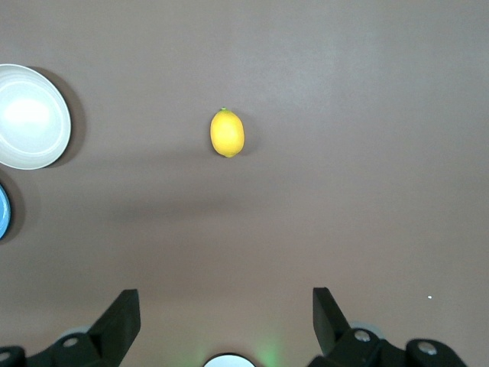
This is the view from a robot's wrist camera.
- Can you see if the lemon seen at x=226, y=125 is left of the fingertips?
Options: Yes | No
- Yes
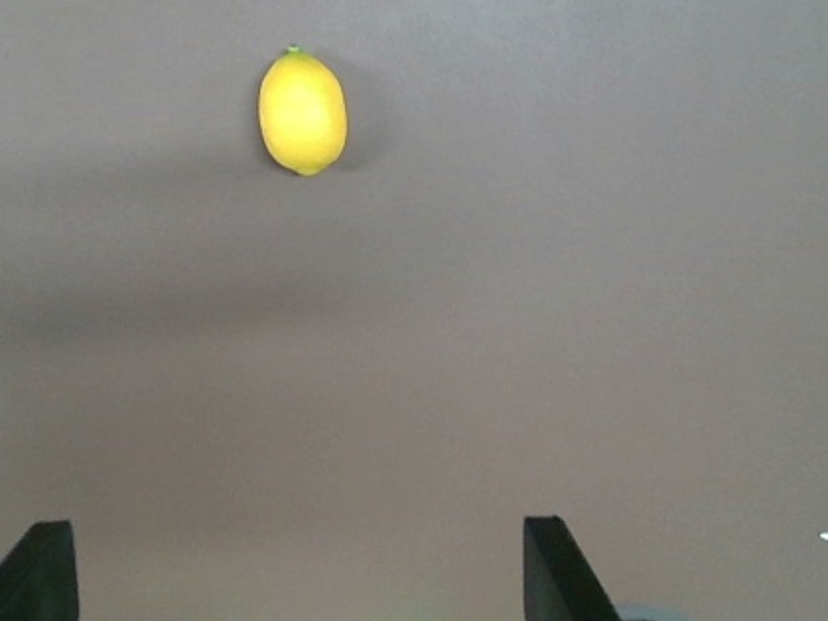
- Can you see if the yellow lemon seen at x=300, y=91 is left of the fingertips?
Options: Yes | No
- Yes
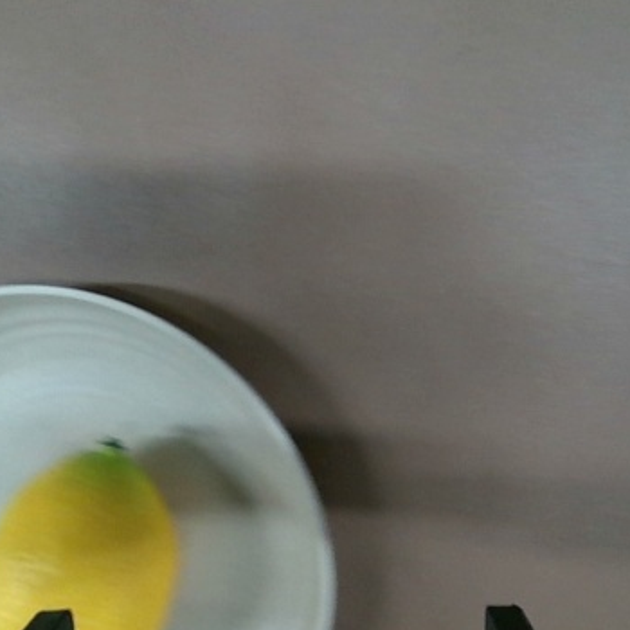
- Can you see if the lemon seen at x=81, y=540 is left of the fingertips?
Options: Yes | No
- Yes
